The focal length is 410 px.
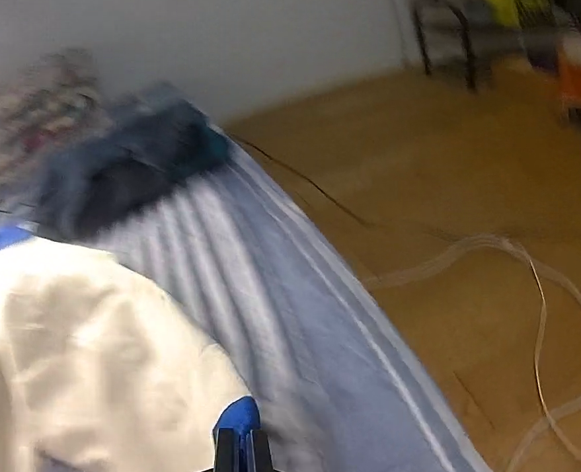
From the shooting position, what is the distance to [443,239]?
3.340 ft

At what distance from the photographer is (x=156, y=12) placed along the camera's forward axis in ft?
5.481

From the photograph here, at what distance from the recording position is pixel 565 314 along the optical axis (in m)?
0.746

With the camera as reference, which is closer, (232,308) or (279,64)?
(232,308)

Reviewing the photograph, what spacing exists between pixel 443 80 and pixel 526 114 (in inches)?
24.01

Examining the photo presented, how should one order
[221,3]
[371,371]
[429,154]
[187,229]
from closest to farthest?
[371,371] → [187,229] → [429,154] → [221,3]

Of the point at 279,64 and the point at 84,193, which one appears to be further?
the point at 279,64

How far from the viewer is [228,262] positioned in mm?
419

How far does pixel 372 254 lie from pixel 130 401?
0.823 meters

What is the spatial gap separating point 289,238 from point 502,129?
1415 millimetres

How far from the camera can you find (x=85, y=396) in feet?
0.916

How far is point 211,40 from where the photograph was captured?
1.839m

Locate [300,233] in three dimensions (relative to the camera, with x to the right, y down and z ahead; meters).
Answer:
(0.011, -0.003, 0.448)

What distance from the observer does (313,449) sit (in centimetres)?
23.3

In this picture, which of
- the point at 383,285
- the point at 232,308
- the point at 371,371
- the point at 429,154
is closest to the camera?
the point at 371,371

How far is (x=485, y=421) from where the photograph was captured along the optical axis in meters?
0.608

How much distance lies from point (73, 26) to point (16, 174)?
857mm

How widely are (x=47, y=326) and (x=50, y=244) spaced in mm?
180

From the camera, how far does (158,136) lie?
0.609 m

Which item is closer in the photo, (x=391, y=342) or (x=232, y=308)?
(x=391, y=342)

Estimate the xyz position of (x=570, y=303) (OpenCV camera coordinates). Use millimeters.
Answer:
(646, 106, 766)

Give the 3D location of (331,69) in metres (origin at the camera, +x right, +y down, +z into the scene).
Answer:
(0.252, -0.944, 2.159)

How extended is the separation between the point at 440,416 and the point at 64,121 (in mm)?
1435
